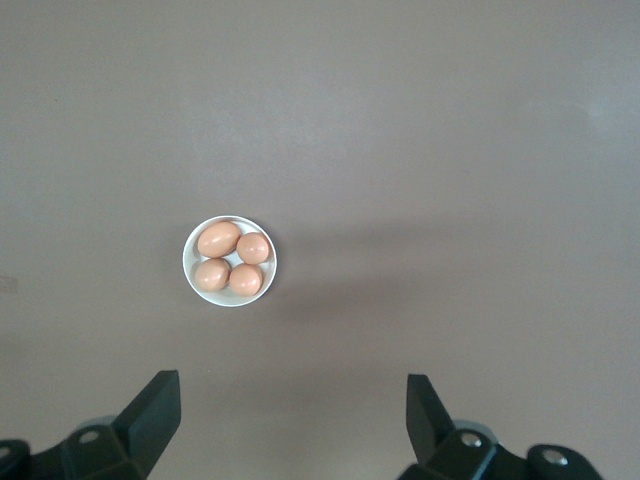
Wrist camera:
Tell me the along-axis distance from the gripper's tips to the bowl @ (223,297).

About 0.341 metres.

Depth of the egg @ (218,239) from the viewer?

About 0.496 metres.

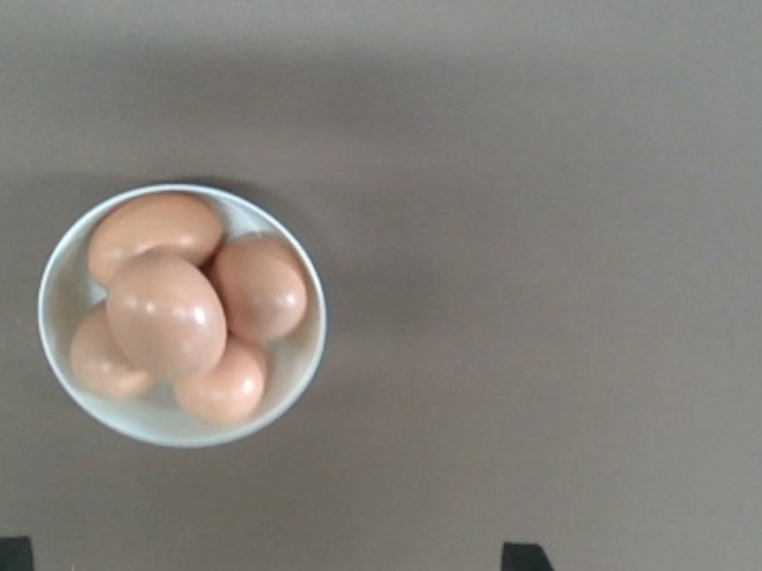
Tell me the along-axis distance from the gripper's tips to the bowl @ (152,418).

About 0.188 metres.

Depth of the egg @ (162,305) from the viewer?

About 0.308 metres.

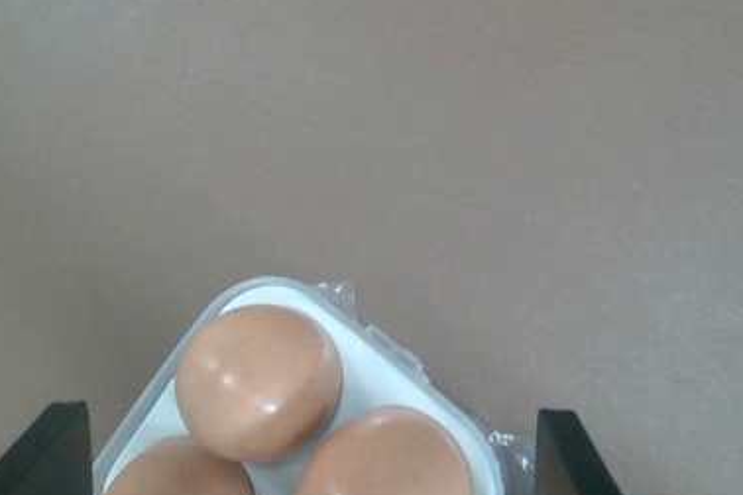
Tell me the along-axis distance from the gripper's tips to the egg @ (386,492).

About 0.014 metres.

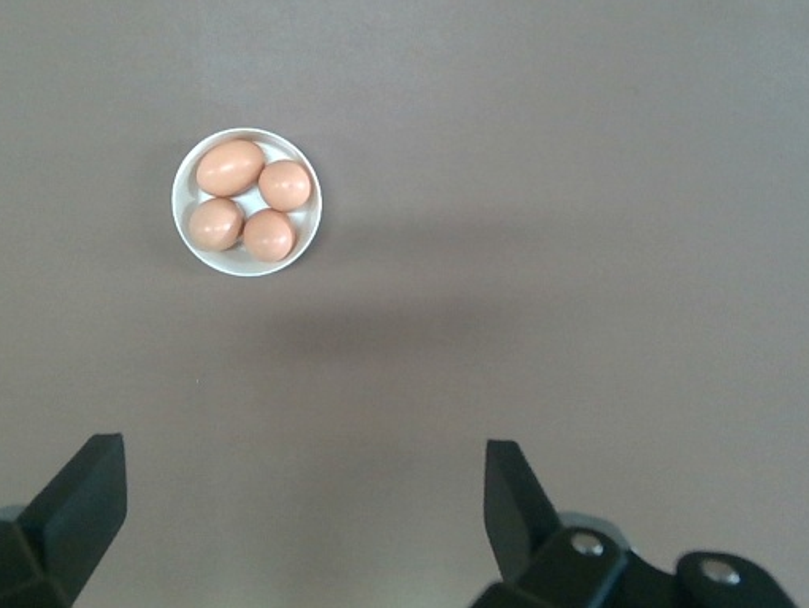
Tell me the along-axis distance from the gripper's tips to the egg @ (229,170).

About 0.339 metres.

